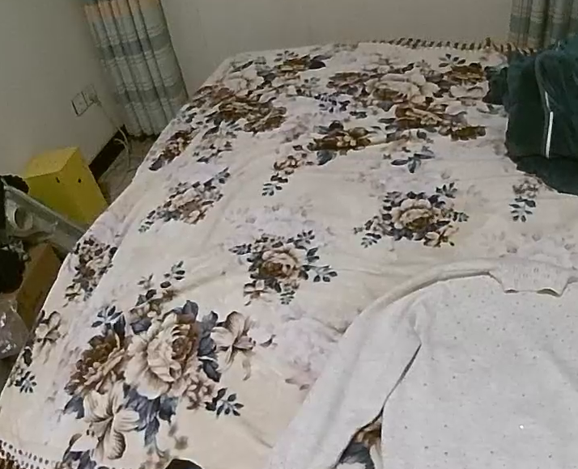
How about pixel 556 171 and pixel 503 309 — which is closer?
pixel 503 309

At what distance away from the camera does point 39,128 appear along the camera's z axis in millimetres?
2006

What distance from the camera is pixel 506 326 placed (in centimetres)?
80.8

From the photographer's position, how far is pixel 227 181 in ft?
4.111

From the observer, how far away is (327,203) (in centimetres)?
112.1

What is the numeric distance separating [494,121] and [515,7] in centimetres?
72.6

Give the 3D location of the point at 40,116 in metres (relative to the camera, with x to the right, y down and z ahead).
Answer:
(-1.137, -0.554, 1.995)

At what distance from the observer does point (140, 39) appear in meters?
2.049

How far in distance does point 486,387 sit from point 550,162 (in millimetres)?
595

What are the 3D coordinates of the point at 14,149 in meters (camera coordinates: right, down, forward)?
(-1.204, -0.405, 1.896)

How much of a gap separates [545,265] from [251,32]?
165.1cm

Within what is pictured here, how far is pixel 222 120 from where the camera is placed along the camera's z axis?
1493mm

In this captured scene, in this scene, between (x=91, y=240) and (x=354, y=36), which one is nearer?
(x=91, y=240)

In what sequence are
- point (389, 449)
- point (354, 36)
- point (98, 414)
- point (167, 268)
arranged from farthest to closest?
point (354, 36), point (167, 268), point (98, 414), point (389, 449)

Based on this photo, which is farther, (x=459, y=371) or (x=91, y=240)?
(x=91, y=240)

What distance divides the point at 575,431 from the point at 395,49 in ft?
4.459

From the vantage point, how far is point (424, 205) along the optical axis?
1.064 meters

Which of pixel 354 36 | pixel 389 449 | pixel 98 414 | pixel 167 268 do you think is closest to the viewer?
pixel 389 449

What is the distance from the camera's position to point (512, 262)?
35.53 inches

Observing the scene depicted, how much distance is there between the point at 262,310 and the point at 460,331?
1.217 ft

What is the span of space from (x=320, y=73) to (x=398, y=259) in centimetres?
85.2

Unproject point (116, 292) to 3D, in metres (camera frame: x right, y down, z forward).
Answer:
(-0.391, 0.114, 1.068)

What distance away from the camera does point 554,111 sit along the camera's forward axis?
40.19 inches
